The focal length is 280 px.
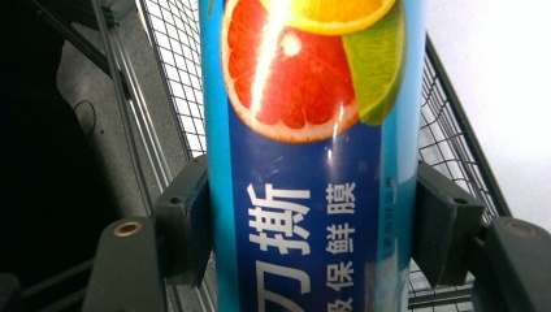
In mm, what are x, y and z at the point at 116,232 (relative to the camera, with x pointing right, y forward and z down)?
(-37, 65, 18)

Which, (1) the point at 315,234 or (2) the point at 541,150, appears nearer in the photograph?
(1) the point at 315,234

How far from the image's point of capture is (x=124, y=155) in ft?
3.741

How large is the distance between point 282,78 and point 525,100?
0.598 feet

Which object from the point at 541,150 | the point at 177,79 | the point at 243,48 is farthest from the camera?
the point at 177,79

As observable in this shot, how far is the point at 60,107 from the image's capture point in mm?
1166

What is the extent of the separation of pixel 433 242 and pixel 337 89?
1.97 inches

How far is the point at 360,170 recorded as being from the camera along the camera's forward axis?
62mm

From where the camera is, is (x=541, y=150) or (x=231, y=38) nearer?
(x=231, y=38)

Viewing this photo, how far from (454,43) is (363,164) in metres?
0.169

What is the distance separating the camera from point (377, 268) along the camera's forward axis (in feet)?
0.220

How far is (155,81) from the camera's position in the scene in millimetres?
1043

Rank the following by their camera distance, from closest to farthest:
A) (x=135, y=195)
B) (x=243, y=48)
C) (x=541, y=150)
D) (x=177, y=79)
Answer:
(x=243, y=48), (x=541, y=150), (x=177, y=79), (x=135, y=195)

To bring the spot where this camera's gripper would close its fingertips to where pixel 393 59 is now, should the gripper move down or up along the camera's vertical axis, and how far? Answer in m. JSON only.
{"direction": "up", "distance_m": 0.028}

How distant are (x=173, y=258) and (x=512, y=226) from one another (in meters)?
0.082

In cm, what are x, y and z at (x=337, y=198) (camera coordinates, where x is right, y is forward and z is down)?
(1.3, 6.2, 0.9)

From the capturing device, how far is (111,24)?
1.123 meters

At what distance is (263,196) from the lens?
0.064 metres

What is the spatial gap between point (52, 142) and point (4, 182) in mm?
255

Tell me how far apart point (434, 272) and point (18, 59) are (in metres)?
1.419

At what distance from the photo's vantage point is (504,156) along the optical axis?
170 millimetres

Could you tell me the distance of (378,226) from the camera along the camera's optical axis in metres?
0.066

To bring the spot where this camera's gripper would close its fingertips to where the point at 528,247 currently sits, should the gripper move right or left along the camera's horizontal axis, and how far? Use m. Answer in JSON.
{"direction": "right", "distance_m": 0.043}

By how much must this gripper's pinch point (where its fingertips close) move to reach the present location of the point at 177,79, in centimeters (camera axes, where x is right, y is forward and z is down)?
(-8.4, 10.0, -6.5)

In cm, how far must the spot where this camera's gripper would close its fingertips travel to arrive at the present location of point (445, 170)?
12.5

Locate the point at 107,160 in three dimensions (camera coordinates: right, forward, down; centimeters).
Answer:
(-71.0, 118.2, 1.8)

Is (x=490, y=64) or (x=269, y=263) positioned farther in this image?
(x=490, y=64)
